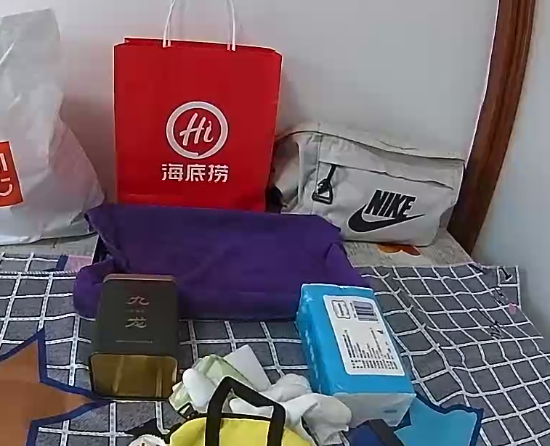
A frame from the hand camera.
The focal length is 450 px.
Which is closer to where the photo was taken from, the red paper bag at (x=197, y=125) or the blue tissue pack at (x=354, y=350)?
The blue tissue pack
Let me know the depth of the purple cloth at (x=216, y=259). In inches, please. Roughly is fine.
24 inches
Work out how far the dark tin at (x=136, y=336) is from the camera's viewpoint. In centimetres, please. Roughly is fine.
37 centimetres
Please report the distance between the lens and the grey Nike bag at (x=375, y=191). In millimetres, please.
710 millimetres
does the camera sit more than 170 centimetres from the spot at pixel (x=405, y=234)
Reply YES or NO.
NO
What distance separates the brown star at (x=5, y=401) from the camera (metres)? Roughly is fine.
0.33 metres
